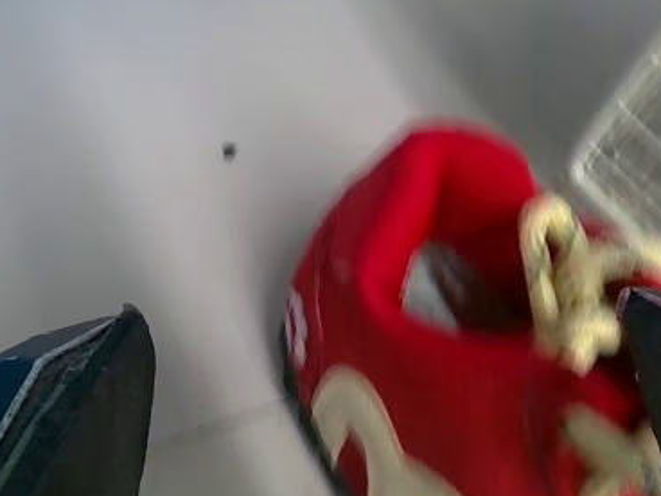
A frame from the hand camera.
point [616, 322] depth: 11.3 centimetres
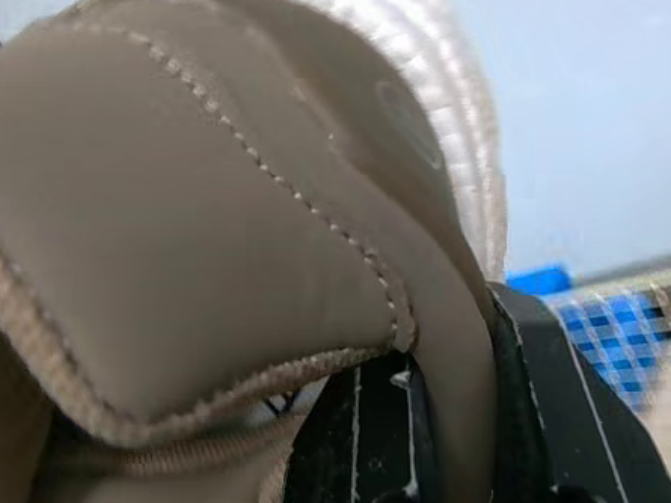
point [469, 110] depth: 11.0 centimetres
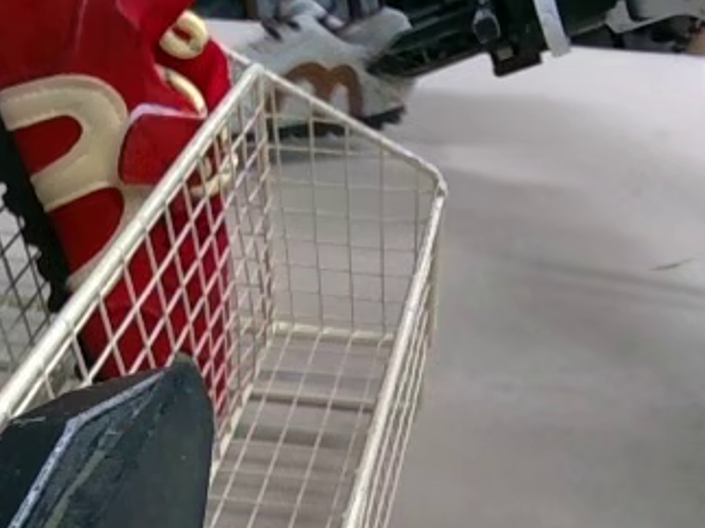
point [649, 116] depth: 58.6 centimetres
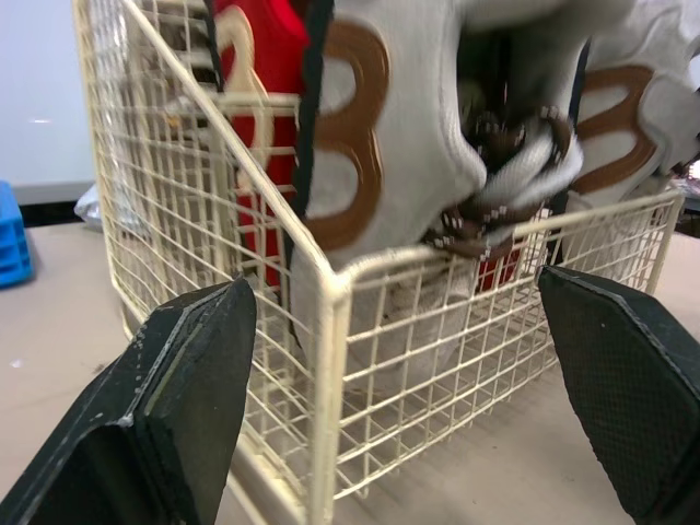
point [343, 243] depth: 12.6 centimetres
